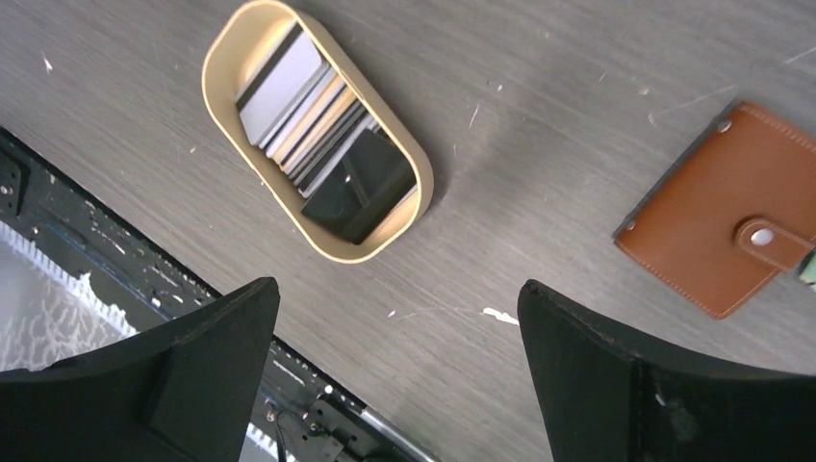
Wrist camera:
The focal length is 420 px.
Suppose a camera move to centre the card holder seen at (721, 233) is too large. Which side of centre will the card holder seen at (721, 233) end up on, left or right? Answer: left
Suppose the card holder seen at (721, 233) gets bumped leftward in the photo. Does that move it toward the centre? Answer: yes
